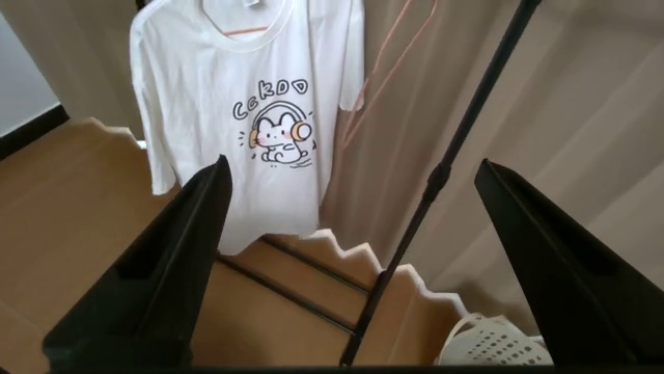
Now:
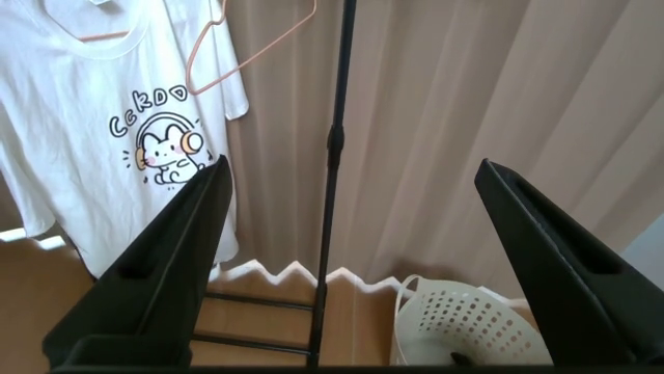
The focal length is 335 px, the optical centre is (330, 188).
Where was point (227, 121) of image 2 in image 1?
[339, 111]
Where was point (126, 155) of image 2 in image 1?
[241, 135]
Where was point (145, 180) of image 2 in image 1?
[253, 156]
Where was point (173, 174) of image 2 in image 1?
[278, 154]
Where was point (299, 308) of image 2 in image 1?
[357, 289]
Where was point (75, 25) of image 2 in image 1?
[224, 20]
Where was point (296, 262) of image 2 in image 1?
[366, 244]
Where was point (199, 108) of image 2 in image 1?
[315, 102]
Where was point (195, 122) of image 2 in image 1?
[308, 114]
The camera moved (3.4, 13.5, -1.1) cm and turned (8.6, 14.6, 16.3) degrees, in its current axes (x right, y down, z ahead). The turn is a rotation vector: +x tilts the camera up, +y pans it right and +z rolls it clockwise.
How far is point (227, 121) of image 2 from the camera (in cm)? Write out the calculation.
Same point in image 1: (339, 111)
Lens distortion: small
Corrected for the turn = (339, 111) rotated by (-8.6, -14.6, -16.3) degrees = (239, 173)
Parallax in y = 173 - 121 = 52 px
Pixels from centre = 173 - 188 = -15 px
Depth = (focal length * move down - pixels from centre * move ahead) / parallax = (335 * 13.5 - (-15) * (-1.1)) / 52 = (4522.5 - 16.5) / 52 = 4506 / 52 = 86.7 cm
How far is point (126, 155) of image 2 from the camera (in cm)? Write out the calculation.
Same point in image 1: (241, 135)
Lens distortion: small
Corrected for the turn = (241, 135) rotated by (-8.6, -14.6, -16.3) degrees = (137, 225)
Parallax in y = 225 - 155 = 70 px
Pixels from centre = 225 - 188 = 37 px
Depth = (focal length * move down - pixels from centre * move ahead) / parallax = (335 * 13.5 - 37 * (-1.1)) / 70 = (4522.5 - (-40.7)) / 70 = 4563.2 / 70 = 65.2 cm
